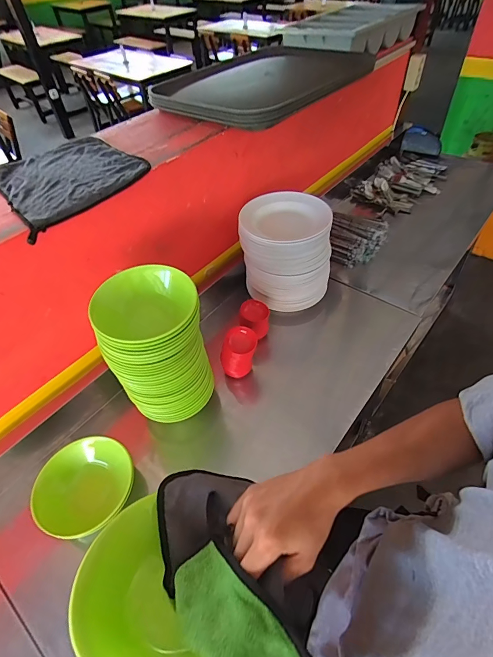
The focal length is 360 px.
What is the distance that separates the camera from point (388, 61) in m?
1.281

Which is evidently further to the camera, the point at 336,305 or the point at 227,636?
the point at 336,305

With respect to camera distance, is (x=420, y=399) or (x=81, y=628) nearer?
(x=81, y=628)

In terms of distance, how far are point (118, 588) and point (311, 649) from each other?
1.123 ft

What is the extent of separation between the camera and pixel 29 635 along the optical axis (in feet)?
1.856

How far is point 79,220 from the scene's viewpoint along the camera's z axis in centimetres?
62.4

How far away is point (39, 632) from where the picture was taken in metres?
0.574

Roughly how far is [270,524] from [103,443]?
19.53 inches

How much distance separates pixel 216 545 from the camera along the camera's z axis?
345 millimetres

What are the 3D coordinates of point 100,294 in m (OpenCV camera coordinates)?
(-0.234, -0.055, 0.574)

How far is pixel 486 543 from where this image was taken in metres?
0.272

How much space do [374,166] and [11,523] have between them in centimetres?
167.4

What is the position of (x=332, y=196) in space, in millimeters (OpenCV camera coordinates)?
(350, -537, 1458)

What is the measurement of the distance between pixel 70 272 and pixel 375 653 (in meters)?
0.691

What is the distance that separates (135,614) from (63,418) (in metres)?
0.550

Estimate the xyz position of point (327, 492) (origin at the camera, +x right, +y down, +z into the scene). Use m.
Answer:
(0.078, 0.158, 0.345)

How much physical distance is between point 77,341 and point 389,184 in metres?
1.288

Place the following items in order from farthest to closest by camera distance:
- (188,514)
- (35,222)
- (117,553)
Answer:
(35,222) → (188,514) → (117,553)

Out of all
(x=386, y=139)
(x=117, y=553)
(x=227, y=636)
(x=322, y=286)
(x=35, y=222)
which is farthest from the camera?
(x=386, y=139)

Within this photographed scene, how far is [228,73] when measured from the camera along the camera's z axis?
100.8 centimetres

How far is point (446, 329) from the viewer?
1857 mm

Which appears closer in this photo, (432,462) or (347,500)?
(347,500)

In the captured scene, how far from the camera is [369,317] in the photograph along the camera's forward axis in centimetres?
102.6
